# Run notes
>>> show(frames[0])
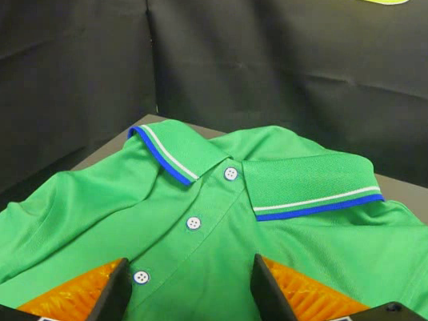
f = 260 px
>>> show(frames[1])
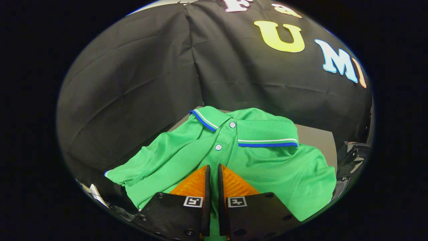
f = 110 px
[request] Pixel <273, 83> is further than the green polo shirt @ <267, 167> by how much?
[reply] 0.476 meters
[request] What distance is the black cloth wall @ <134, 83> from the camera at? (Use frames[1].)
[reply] 0.422 meters
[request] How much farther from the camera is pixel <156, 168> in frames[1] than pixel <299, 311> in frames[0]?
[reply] 0.054 meters
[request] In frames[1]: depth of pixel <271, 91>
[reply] 0.639 meters
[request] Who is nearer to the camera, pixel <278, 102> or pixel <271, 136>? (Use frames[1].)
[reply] pixel <271, 136>
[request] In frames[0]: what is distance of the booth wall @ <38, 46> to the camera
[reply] 0.457 meters
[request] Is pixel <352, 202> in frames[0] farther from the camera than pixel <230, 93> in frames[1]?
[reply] no
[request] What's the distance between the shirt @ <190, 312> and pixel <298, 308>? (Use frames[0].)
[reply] 0.063 meters
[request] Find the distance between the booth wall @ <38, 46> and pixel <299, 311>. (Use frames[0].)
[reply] 0.690 meters
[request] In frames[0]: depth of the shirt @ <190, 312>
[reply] 0.121 meters
